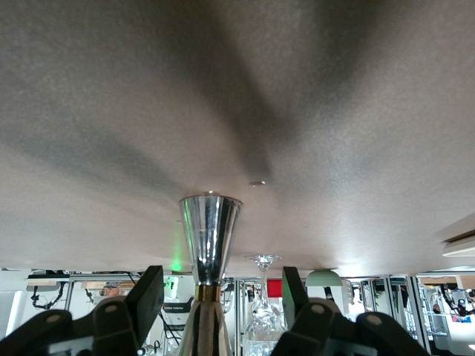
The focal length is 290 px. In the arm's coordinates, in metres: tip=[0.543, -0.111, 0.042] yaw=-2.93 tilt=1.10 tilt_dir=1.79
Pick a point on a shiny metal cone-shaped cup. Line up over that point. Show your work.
Shiny metal cone-shaped cup: at (210, 215)
Spot straight below the gripper: (221, 289)
Offset right in the picture ≈ -0.006 m
Offset up in the picture ≈ 0.014 m
Picture right, in the arm's axes = (cos(yaw), sin(yaw)) = (cos(-2.93), sin(-2.93)) = (-0.978, -0.210)
Picture up, in the arm's axes = (-sin(yaw), cos(yaw)) = (0.210, -0.978)
Move = offset right × picture right + offset up × picture up = -0.006 × (-0.978, -0.210) + 0.014 × (0.210, -0.978) = (0.009, -0.012) m
Goal = tip + move = (0.543, -0.111) + (0.009, -0.012) = (0.552, -0.123) m
Length of the move = √(0.009² + (-0.012)²) = 0.015 m
Lined up before moving (within 0.02 m)? 0.015 < 0.02, so yes
